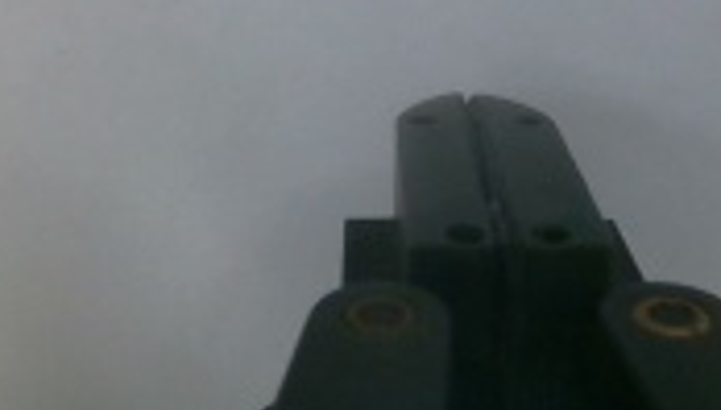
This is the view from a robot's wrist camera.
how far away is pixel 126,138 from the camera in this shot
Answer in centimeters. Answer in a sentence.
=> Pixel 126,138 has a depth from the camera of 12.8 centimeters.
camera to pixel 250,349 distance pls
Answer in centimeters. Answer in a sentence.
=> From where the picture was taken, pixel 250,349 is about 12.1 centimeters away.
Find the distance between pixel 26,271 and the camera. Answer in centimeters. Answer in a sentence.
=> The distance from the camera to pixel 26,271 is 13.0 centimeters.
